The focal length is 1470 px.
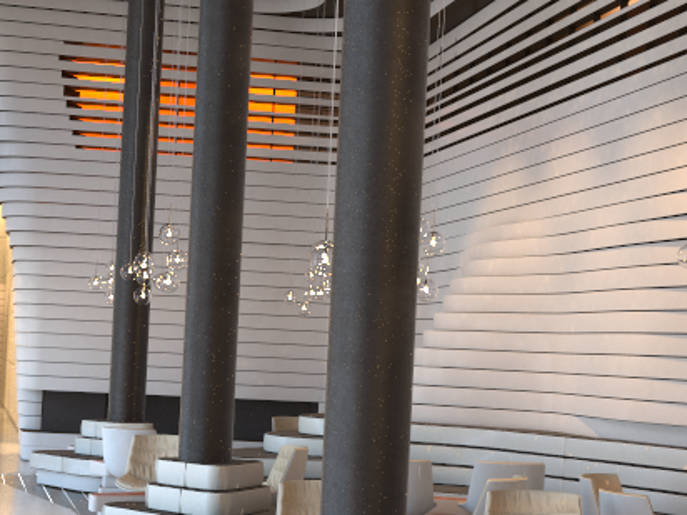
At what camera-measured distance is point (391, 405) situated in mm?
6238

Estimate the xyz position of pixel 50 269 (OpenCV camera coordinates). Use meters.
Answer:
(-3.62, 0.17, 18.99)

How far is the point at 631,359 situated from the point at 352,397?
19.5 feet

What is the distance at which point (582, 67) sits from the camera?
1306 cm

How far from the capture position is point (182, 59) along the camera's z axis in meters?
19.0

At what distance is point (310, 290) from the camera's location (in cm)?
1710

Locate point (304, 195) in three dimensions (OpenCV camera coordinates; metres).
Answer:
(-0.48, -0.77, 18.92)

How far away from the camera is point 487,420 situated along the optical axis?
13.5 meters

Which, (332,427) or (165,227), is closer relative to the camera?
(332,427)

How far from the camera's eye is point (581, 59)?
13.1 m

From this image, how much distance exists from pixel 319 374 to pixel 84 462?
5018 millimetres

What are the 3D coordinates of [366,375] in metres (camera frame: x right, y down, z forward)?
(0.10, 0.50, 6.23)

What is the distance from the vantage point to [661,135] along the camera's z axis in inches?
449

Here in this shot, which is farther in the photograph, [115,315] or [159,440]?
[115,315]

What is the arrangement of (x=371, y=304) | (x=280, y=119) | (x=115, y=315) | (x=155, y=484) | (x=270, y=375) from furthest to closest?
(x=280, y=119) > (x=270, y=375) > (x=115, y=315) > (x=155, y=484) > (x=371, y=304)

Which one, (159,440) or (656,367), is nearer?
(656,367)

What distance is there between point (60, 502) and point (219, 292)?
4.60m

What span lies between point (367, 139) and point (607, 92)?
260 inches

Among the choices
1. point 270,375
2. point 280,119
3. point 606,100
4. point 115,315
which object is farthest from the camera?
point 280,119

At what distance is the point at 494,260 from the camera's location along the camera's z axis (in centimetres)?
1418

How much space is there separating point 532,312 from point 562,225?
2.82 ft

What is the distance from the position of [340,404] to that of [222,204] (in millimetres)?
4508

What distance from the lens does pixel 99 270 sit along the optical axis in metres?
19.0
